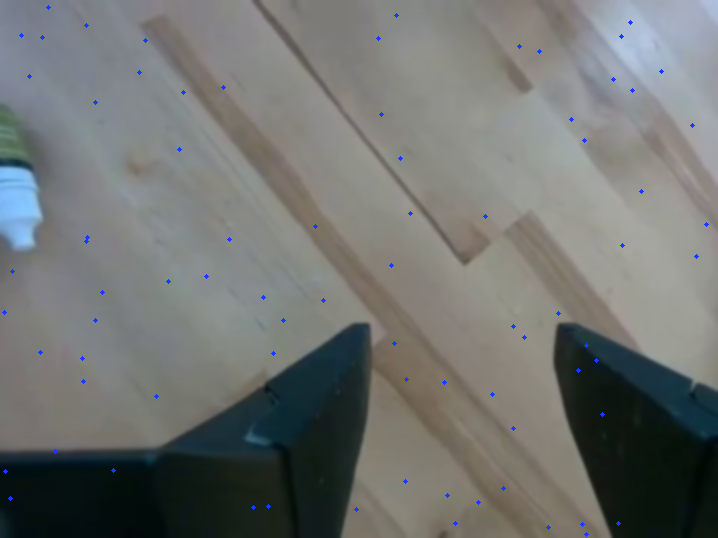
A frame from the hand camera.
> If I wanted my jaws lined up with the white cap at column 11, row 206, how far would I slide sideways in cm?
left: 14.2 cm
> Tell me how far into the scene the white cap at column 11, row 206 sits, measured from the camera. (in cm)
about 15.2 cm
